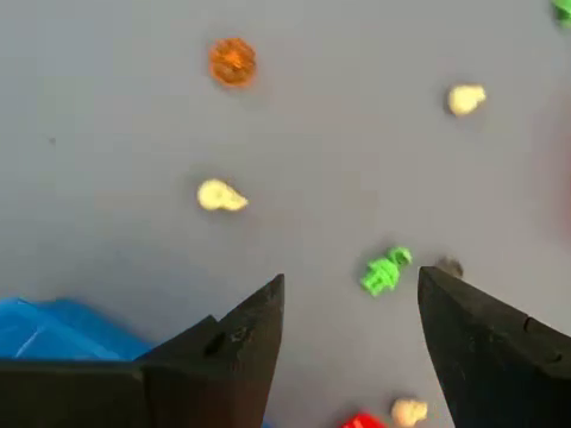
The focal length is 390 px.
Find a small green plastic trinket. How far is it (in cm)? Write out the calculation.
Pixel: (381, 272)
Edge pixels: (369, 294), (400, 246)
Size in pixels = √((400 - 369)² + (294 - 246)²) = 57 px
Actual size ≈ 3.5 cm
Distance from the camera = focal length × actual size / size in pixels = 390 × 3.5 / 57 = 23.9 cm
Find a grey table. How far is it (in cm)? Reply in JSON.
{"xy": [77, 107], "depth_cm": 18.1}
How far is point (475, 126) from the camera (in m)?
0.25
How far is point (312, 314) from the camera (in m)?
0.23
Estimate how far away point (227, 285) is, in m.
0.21
